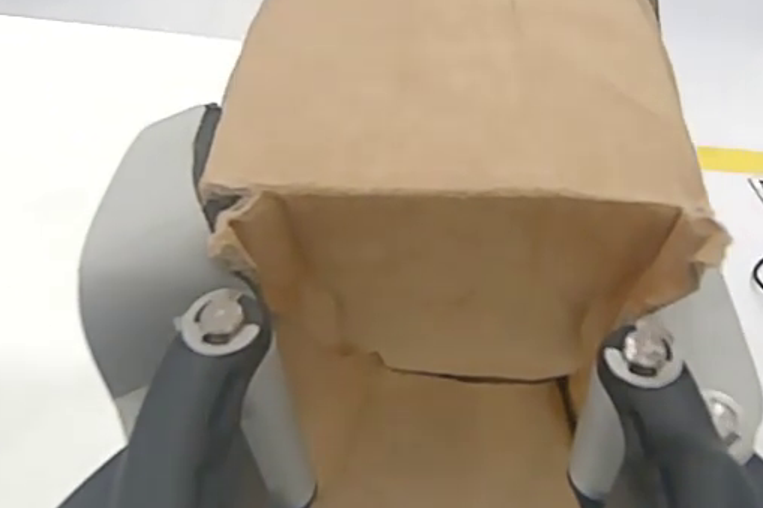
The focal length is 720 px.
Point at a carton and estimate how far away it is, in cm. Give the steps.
Location: (451, 174)
Opposite edges: (220, 206), (718, 227)
Size in the image = √((718 - 220)² + (227 - 206)²) = 498 px
Physical size ≈ 6.6 cm
Distance from the camera = focal length × physical size / size in the image = 720 × 6.6 / 498 = 9.5 cm
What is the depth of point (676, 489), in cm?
7.7
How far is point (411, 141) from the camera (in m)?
0.101
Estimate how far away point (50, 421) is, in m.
0.283
